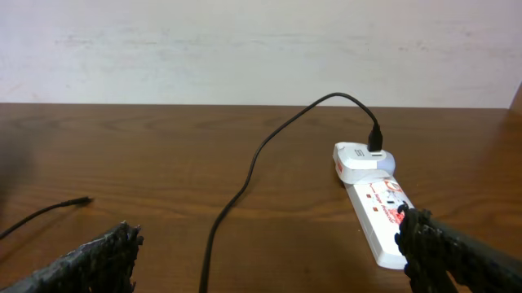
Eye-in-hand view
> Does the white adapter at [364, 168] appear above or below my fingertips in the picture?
above
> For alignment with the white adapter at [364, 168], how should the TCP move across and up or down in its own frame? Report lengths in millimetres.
right 129mm and down 89mm
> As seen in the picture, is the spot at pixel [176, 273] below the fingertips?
yes
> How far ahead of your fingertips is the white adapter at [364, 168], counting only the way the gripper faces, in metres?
around 0.213m
